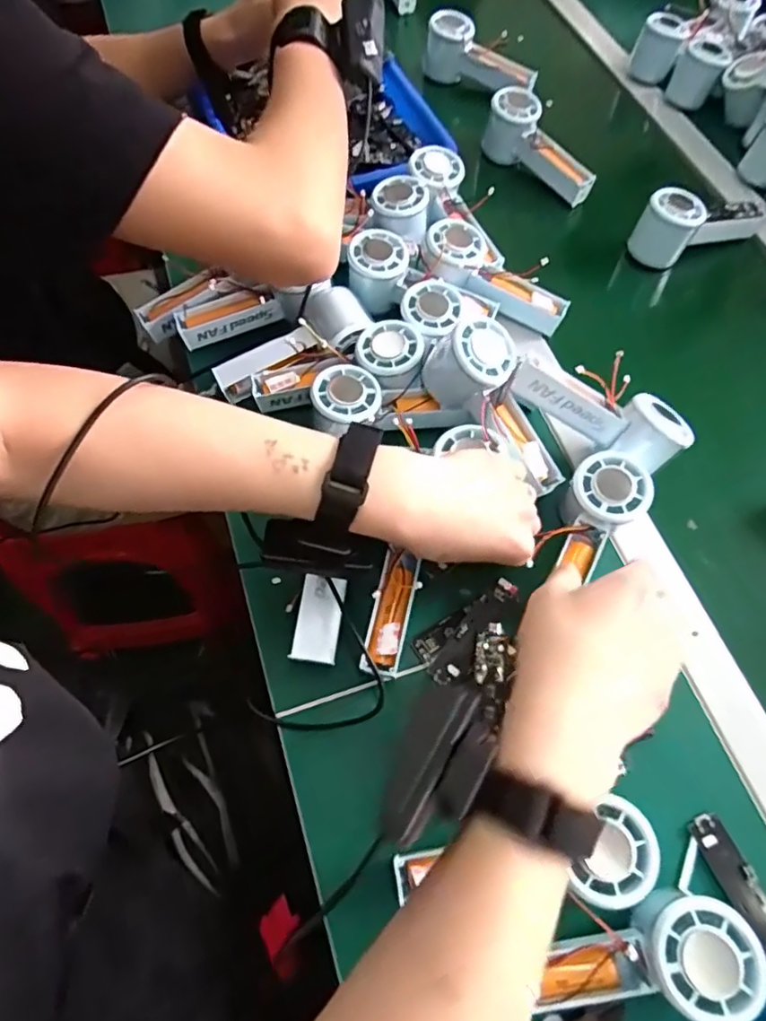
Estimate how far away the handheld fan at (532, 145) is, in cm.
68.3
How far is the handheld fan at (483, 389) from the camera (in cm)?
48.1
